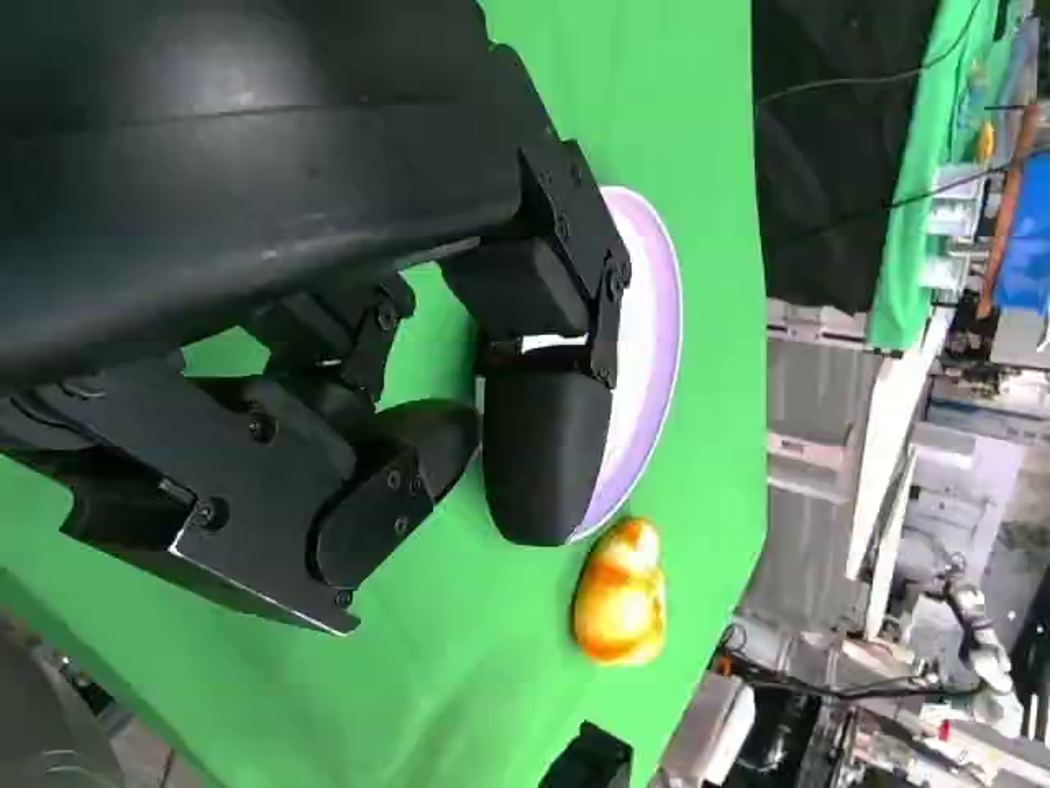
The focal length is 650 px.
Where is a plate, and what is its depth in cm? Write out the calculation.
Pixel: (658, 312)
Opposite edges: (623, 503), (646, 202)
Apparent size = √((646 - 623)² + (503 - 202)²) = 302 px
Real size ≈ 18.5 cm
Depth = focal length · real size / apparent size = 650 · 18.5 / 302 = 39.8 cm
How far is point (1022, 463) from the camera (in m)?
5.48
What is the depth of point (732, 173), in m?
0.54
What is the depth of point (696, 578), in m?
0.67
